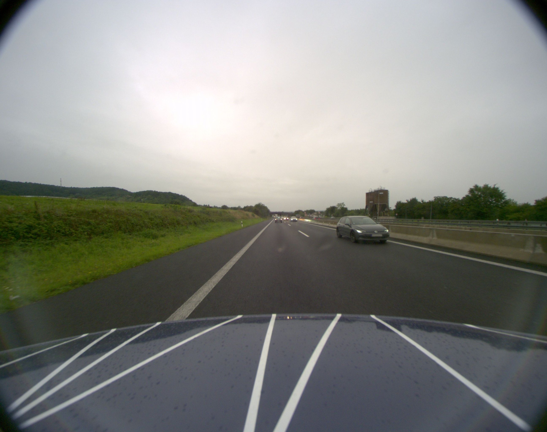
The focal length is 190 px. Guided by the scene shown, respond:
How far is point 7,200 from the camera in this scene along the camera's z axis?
41.7ft

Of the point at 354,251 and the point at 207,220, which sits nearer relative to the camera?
the point at 354,251

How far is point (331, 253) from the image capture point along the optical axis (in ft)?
27.2

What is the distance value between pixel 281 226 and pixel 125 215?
69.9 feet

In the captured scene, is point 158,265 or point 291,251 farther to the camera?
point 291,251

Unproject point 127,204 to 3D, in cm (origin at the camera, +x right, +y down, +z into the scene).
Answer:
(-1527, -137, 1995)

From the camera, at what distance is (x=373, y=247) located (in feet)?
31.3

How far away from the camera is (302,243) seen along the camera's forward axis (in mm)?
11774

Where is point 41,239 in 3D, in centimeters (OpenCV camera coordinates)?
(-957, 89, 789)

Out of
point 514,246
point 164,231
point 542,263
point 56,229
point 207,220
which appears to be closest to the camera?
point 542,263

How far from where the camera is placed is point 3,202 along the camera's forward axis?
424 inches

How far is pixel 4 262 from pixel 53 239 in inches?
94.7

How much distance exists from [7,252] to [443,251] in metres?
16.6

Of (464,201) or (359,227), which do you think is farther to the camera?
(464,201)

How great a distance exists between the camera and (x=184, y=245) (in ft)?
38.2

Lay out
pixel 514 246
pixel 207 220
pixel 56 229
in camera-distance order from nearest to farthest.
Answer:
pixel 514 246, pixel 56 229, pixel 207 220

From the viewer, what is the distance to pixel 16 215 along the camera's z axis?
8.26m

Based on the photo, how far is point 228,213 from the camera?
44.2 m

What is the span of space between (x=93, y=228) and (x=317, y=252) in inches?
465

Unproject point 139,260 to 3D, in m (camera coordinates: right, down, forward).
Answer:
(-5.43, 1.72, 7.75)

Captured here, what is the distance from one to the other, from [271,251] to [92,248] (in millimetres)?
8273

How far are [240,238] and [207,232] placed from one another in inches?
307

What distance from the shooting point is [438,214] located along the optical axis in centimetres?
7805
